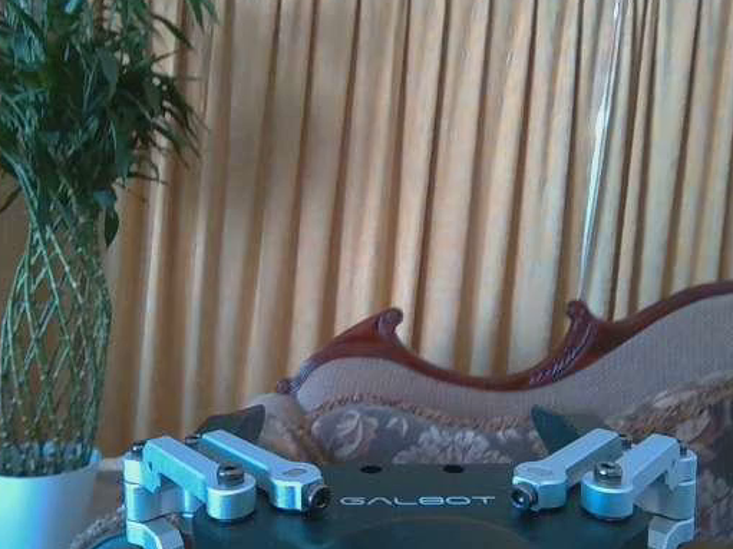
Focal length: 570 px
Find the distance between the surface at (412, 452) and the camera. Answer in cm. 146 cm
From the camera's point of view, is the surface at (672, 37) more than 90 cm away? Yes
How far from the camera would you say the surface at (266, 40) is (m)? 2.33 m
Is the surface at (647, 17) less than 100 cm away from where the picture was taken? No
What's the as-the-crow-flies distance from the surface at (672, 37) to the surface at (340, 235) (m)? 1.51 m
